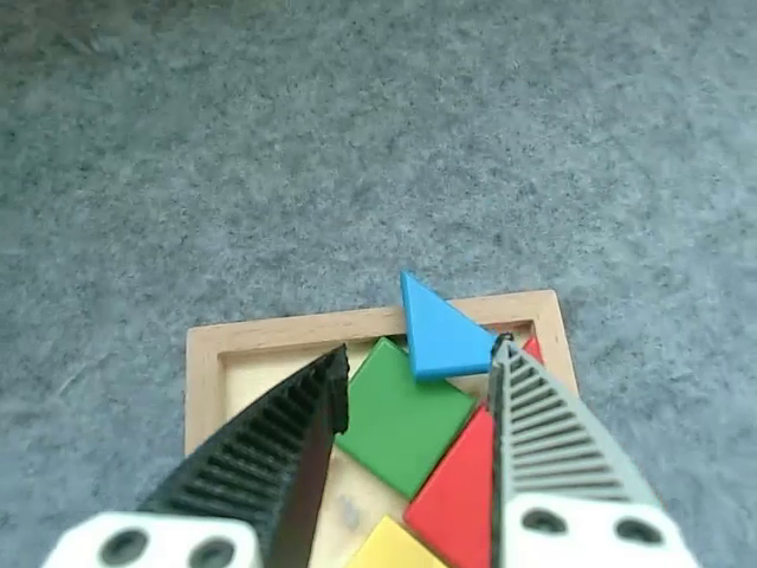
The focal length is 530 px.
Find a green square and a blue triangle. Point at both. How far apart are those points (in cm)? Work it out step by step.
Green square: at (406, 420), depth ~ 16.2 cm
Blue triangle: at (447, 343), depth ~ 16.2 cm
Offset in the image plane ~ 2.6 cm
Depth offset = 16.2 - 16.2 = 0.0 cm
Total distance = sqrt(offset in the image plane**2 + depth offset**2) = sqrt(2.6**2 + 0.0**2) = 2.6 cm
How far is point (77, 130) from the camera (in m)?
0.212
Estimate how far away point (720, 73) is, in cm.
21.7
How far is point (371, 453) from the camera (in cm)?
15.8
